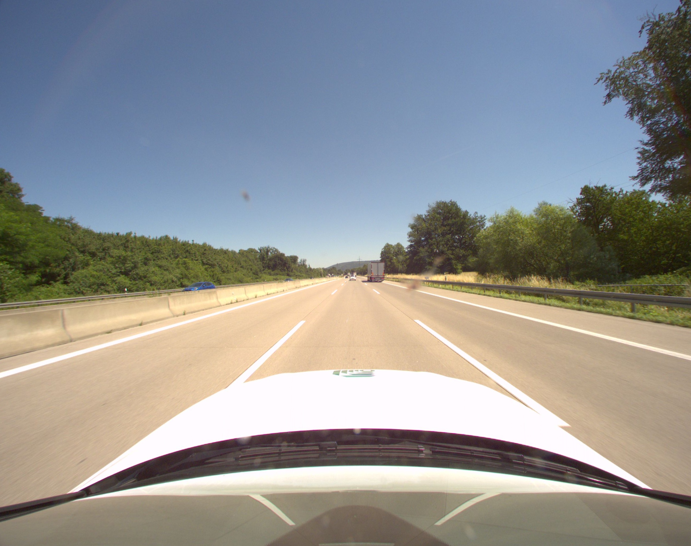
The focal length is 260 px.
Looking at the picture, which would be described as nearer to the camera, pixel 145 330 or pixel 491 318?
pixel 145 330

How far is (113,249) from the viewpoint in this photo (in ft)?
135

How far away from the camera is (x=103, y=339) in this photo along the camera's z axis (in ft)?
21.1

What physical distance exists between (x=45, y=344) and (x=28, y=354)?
0.47 m

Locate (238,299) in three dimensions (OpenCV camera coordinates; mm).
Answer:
(-6643, 1638, 15339)

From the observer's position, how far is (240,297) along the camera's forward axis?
1582 cm

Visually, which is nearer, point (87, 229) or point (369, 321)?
point (369, 321)

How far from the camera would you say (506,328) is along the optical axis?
276 inches

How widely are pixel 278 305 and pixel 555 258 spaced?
98.2 ft

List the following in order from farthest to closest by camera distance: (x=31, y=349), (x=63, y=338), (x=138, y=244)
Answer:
(x=138, y=244), (x=63, y=338), (x=31, y=349)

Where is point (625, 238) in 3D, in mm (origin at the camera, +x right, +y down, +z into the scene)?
(33606, -4022, 31571)

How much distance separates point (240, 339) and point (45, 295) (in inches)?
1515

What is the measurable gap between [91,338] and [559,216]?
2967cm

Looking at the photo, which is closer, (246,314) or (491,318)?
(491,318)

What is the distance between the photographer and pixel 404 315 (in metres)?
9.40

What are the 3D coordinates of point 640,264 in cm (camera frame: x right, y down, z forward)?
(3436, -86, 3058)

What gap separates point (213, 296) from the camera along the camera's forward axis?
13014 mm

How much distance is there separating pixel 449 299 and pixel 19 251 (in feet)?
134

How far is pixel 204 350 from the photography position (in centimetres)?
537

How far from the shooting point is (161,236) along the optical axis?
7087 centimetres

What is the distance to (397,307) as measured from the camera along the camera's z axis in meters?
11.7

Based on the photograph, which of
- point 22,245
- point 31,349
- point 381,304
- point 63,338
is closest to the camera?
point 31,349

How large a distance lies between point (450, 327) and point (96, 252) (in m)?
50.2
